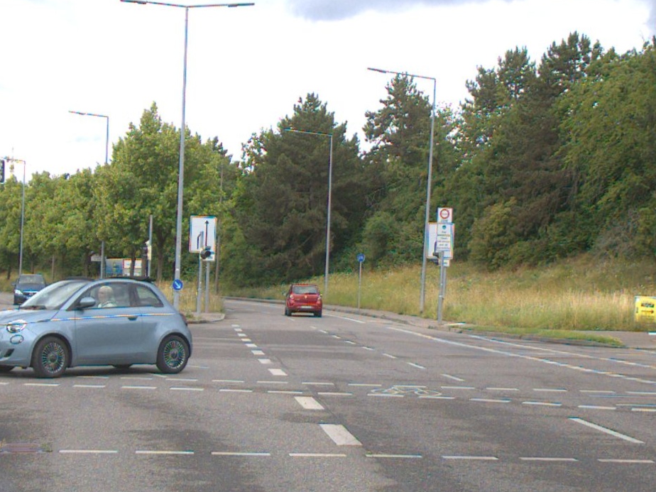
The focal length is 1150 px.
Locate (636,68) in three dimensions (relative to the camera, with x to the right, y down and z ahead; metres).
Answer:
(17.64, -9.71, 67.81)

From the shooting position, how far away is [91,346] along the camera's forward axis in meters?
17.6

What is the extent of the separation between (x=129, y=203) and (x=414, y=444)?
2021 inches

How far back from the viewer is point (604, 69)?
6924 cm

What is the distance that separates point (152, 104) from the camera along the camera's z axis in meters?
63.2

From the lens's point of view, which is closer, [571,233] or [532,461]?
[532,461]

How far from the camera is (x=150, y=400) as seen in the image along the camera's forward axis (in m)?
14.3

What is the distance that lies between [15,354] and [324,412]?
6280mm

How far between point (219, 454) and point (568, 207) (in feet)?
218

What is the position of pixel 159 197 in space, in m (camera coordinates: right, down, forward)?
(-9.07, -2.47, 61.19)

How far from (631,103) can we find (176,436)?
54.2m

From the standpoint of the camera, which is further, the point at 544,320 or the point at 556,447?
the point at 544,320

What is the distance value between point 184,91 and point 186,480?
115 ft

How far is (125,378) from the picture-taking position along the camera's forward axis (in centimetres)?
1764

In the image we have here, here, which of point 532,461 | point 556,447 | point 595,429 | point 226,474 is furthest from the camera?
point 595,429

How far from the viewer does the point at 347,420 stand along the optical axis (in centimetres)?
1272

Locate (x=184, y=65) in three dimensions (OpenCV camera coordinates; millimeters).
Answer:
(-5382, -6416, 42707)

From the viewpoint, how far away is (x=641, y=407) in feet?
49.2

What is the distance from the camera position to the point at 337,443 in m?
10.9

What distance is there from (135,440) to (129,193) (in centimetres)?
5152

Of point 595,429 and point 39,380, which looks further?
point 39,380

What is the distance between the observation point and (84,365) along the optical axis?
17.6 m

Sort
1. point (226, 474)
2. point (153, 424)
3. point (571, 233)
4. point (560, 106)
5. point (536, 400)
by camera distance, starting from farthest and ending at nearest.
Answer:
point (571, 233) → point (560, 106) → point (536, 400) → point (153, 424) → point (226, 474)
